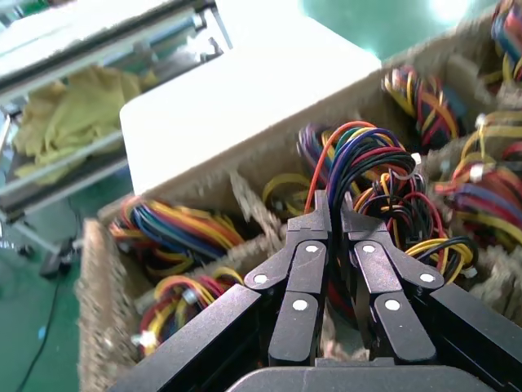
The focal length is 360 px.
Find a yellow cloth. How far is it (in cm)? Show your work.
Location: (71, 110)
Edges: (66, 84), (92, 142)
Span in pixels = √((92 - 66)² + (142 - 84)²) = 64 px
Physical span ≈ 22.8 cm
Depth = focal length · physical span / span in pixels = 360 · 22.8 / 64 = 128.2 cm
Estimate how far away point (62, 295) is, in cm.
157.5
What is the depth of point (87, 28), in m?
1.130
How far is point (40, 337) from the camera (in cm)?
145.5
